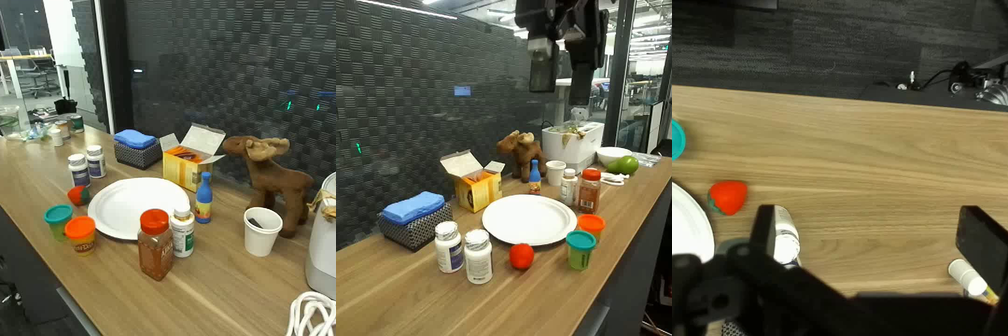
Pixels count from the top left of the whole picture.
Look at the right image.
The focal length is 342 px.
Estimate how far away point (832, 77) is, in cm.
151.6
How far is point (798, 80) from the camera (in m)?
1.488
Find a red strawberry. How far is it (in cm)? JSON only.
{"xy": [728, 197], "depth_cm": 41.6}
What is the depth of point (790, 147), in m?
0.456
